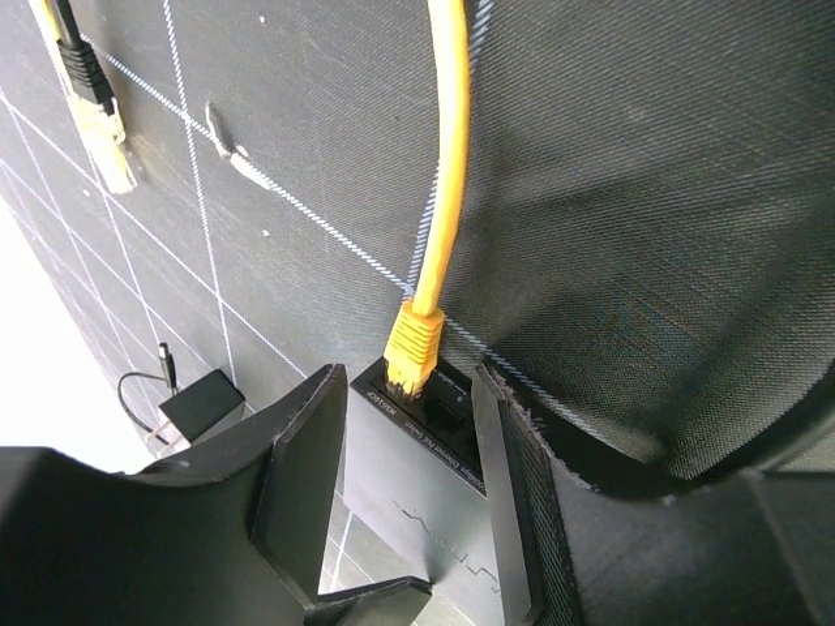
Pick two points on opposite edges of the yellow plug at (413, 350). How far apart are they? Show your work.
Physical span ≈ 1.4 cm
Edges: (387, 342), (435, 358)
Span in the image = √((435 - 387)² + (358 - 342)²) = 51 px
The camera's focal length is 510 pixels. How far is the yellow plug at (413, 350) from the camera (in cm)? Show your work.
Distance from the camera = focal length · physical span / span in the image = 510 · 1.4 / 51 = 14.0 cm
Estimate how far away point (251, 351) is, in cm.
27.7
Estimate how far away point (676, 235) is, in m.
0.09
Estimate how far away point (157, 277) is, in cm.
31.9
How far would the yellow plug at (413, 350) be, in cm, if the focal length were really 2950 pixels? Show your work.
Distance from the camera = focal length · physical span / span in the image = 2950 · 1.4 / 51 = 81.0 cm
